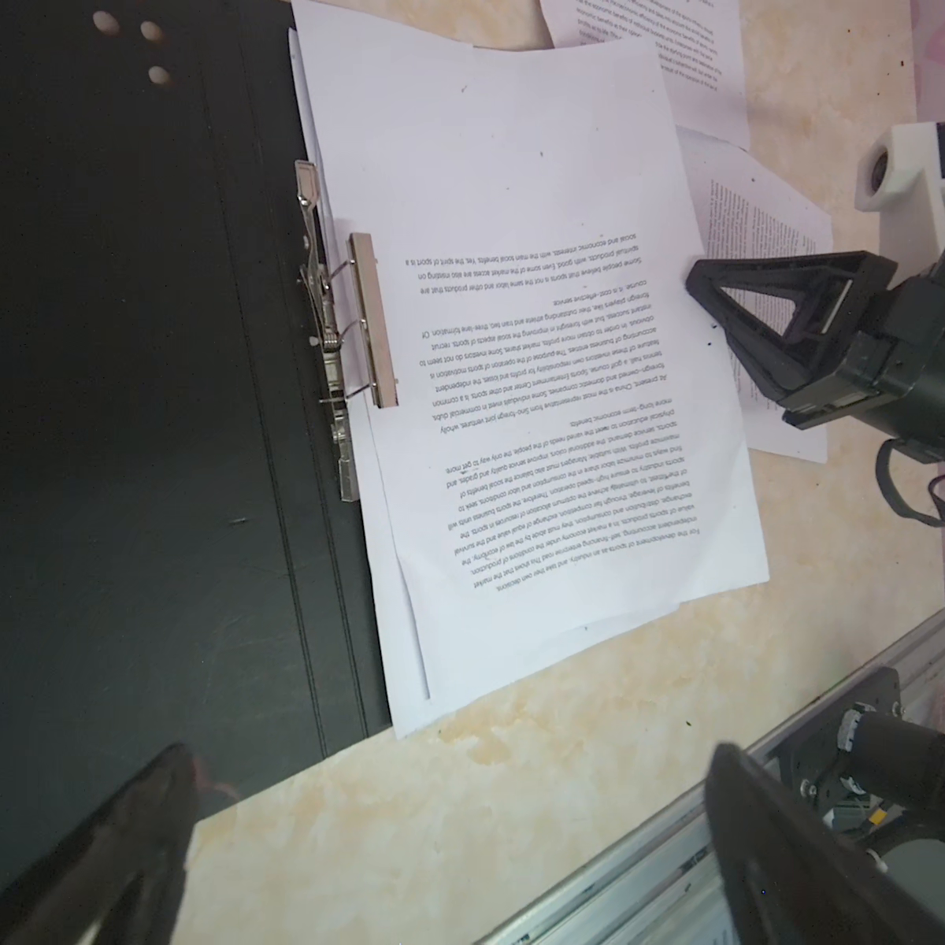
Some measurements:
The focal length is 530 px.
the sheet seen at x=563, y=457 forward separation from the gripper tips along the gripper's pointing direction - 21.3cm
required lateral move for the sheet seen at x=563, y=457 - right
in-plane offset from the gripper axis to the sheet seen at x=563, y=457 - 6.9cm right; 4.2cm down
